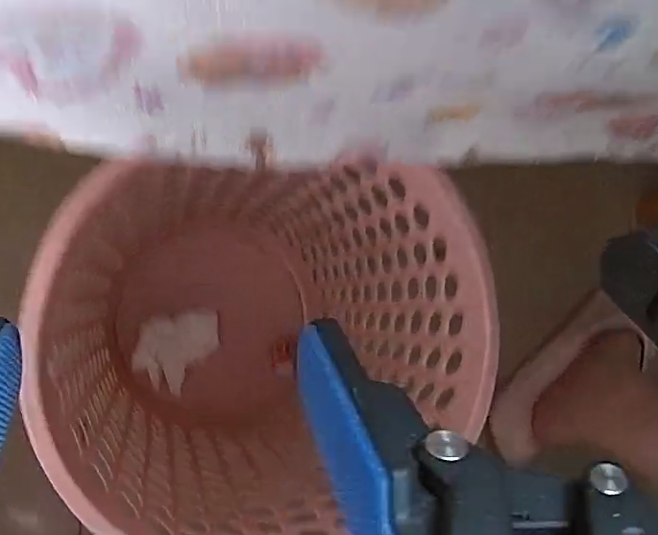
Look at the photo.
Depth of pixel (592, 378) from the viewer? Use centimeters.
Answer:
50.4
I'd like the distance from the camera to the crumpled white tissue at (176, 348). Use centimeters.
Answer:
45.9
Which is the closer of the two, the small red scrap at (282, 352) or the pink perforated waste basket at (409, 303)?
Answer:
pink perforated waste basket
Which is the closer of the two, pixel (617, 56) or pixel (400, 383)?
Answer:
pixel (617, 56)
Work out how far pixel (141, 465) is from the camera's viewpoint. Use centimeters.
Answer:
33.6
Work out whether pixel (236, 341) or pixel (307, 474) is the more distant one.
Answer:
pixel (236, 341)
Give me the direct distance from the small red scrap at (282, 352) to pixel (310, 60). Use centimeters.
Answer:
39.3
